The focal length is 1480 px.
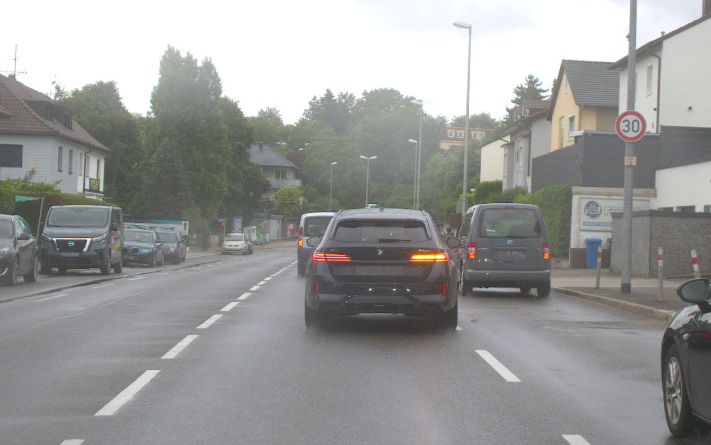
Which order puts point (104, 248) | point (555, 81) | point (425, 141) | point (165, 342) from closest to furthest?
point (165, 342)
point (425, 141)
point (555, 81)
point (104, 248)

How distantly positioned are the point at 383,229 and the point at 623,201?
3733 centimetres

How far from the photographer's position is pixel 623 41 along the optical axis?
2811 cm

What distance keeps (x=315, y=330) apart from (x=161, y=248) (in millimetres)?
39196

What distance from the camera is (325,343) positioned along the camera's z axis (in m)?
17.1

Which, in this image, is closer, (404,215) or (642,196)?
(404,215)

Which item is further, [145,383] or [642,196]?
[642,196]

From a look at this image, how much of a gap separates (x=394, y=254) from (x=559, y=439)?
25.2 feet

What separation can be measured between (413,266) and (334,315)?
1.09 metres

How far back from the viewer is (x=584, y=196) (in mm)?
53783

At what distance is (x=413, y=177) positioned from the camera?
1717 cm

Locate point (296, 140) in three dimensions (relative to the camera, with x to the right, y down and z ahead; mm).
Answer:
(-684, -953, 17310)

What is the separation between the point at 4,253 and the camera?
30007 millimetres

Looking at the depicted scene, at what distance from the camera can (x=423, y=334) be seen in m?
17.3

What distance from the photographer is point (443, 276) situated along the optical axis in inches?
677

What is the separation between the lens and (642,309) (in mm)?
24159

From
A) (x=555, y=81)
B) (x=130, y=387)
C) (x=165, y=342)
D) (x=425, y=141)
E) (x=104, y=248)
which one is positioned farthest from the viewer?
(x=104, y=248)

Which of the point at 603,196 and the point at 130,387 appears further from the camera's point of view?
the point at 603,196

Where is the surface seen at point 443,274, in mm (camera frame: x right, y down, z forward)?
(1024, 599, 17179)

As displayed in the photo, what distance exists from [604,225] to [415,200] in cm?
3694

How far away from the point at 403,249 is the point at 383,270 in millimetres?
335

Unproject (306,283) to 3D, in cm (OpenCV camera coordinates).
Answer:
(-58, 71, 1720)

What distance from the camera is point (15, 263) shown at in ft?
98.8
